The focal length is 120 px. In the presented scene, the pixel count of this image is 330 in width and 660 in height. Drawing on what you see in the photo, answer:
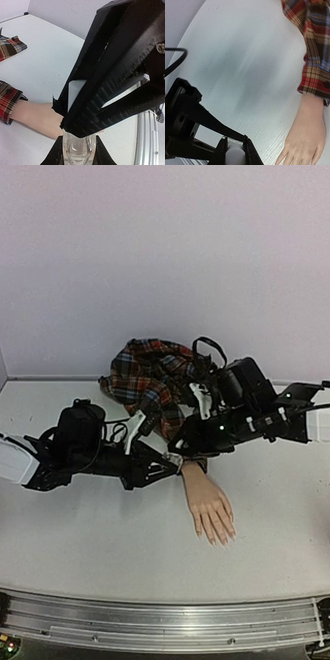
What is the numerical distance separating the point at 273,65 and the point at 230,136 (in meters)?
0.21

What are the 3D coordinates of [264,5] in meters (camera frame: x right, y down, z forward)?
(0.061, -0.255, 0.337)

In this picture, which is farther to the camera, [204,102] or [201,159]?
[204,102]

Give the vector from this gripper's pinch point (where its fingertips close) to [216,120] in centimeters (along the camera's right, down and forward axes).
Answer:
(-2.4, -1.3, 2.1)

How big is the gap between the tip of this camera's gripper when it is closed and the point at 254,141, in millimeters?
195

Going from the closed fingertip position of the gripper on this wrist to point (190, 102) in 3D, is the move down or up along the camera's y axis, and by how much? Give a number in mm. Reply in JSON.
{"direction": "up", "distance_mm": 31}

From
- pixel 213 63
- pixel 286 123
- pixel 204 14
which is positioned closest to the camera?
pixel 286 123

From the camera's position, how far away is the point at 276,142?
0.24m

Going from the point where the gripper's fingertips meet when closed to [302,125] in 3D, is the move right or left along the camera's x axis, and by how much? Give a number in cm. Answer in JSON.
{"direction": "right", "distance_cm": 11.2}

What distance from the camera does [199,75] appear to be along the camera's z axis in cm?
38.7

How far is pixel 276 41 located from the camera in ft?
0.96

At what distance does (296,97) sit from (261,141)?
0.13 meters

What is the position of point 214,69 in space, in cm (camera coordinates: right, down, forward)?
(-10.5, -4.2, 36.4)

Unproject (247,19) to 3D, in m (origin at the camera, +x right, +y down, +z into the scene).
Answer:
(0.003, -0.209, 0.353)

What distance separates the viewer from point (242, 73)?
1.042 feet

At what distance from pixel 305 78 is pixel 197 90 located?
7.27 inches

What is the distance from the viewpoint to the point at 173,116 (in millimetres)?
101

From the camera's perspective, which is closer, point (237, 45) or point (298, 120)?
point (298, 120)

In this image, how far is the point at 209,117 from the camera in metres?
0.11

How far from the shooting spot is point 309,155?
18.0 centimetres

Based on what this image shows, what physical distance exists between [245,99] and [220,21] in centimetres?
31.4

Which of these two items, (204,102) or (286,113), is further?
(204,102)

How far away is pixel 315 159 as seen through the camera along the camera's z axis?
0.598 feet

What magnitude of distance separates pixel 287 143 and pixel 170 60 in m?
0.63

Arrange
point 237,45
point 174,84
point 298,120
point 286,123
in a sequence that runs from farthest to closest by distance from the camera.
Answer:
point 237,45 > point 286,123 > point 298,120 > point 174,84

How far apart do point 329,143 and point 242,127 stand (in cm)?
21.5

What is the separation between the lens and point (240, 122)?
0.29 m
